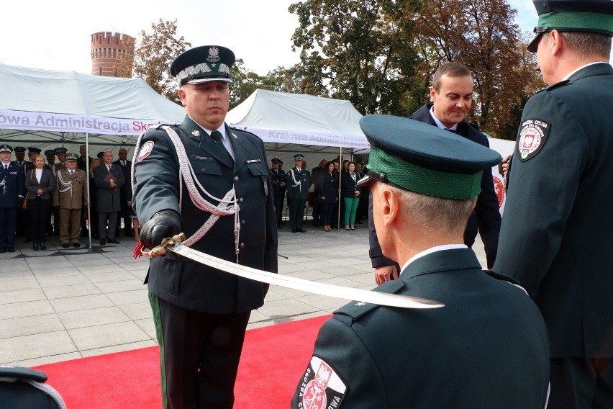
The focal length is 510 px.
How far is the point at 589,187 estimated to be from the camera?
1.70m

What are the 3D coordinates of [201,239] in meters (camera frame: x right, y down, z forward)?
(-0.50, 0.16, 2.41)

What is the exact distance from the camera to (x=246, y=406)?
3150 mm

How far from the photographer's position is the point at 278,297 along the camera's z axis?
19.7ft

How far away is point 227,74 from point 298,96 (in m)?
11.3

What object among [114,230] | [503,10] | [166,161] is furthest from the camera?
[503,10]

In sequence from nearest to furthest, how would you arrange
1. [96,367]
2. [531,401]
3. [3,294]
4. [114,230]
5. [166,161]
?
[531,401], [166,161], [96,367], [3,294], [114,230]

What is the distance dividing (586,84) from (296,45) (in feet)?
71.2

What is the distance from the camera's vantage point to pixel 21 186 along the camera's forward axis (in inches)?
383

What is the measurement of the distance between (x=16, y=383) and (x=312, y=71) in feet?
73.9

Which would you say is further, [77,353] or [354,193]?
[354,193]

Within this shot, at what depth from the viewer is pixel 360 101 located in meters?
21.7

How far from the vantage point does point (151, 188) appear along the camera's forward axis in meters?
2.09

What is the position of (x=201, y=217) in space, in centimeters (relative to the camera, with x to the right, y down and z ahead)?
(-49, 6, 240)

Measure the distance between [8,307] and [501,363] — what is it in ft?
19.0

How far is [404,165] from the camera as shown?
1178 mm

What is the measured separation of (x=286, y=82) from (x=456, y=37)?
2850 centimetres

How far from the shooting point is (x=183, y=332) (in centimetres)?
235

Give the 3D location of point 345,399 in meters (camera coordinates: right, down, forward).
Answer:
(0.07, 0.37, 0.96)

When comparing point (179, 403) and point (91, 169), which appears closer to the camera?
point (179, 403)

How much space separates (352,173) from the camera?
14477 millimetres

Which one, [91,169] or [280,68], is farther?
[280,68]

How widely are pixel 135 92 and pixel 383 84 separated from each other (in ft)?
40.9
